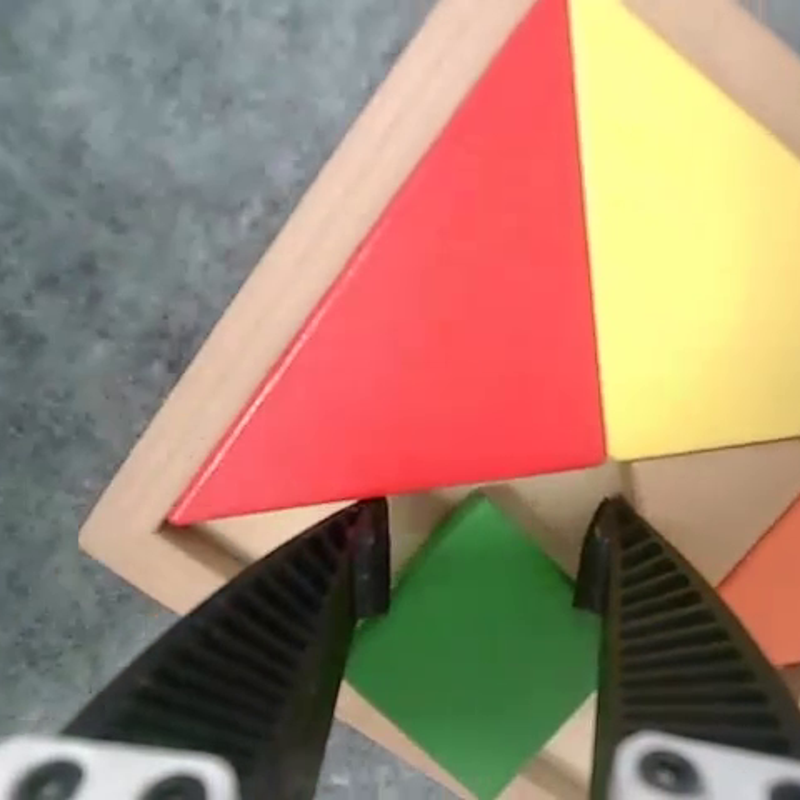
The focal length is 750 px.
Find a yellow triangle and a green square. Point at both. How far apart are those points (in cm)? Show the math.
Yellow triangle: at (742, 269), depth ~ 11.0 cm
Green square: at (475, 669), depth ~ 11.9 cm
Offset in the image plane ~ 7.3 cm
Depth offset = 11.9 - 11.0 = 0.9 cm
Straight-line distance = sqrt(offset in the image plane**2 + depth offset**2) = sqrt(7.3**2 + 0.9**2) = 7.4 cm
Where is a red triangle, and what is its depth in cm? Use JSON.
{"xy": [442, 319], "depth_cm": 11.1}
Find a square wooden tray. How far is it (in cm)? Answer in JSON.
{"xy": [345, 219], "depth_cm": 10.9}
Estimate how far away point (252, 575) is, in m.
0.100
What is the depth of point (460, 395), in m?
0.114
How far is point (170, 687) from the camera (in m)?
0.084
